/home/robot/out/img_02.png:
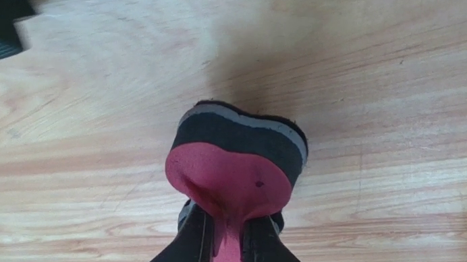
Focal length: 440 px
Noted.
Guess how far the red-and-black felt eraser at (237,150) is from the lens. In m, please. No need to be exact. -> 0.12 m
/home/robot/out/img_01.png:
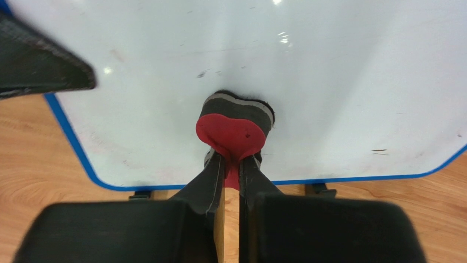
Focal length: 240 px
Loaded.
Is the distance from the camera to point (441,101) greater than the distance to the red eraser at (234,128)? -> Yes
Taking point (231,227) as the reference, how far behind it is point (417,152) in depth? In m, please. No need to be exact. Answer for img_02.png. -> 0.04 m
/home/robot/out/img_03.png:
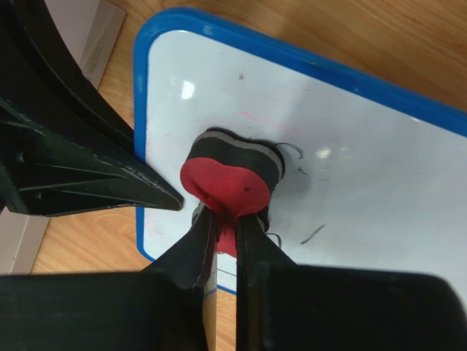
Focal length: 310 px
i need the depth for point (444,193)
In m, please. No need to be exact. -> 0.12 m
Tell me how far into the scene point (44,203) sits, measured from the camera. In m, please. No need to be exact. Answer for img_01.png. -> 0.20 m
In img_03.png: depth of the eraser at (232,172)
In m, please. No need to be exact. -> 0.12 m
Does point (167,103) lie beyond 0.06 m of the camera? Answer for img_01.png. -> Yes
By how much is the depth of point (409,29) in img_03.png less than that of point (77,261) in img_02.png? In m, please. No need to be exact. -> 0.04 m
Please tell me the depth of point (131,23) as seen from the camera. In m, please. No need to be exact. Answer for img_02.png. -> 0.13 m
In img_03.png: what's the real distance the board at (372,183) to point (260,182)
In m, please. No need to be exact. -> 0.04 m
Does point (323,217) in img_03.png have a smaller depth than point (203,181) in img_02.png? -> No
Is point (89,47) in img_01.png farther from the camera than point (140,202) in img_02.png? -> No
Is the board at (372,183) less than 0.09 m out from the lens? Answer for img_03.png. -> No
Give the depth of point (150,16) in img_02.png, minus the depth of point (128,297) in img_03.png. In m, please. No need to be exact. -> 0.10 m
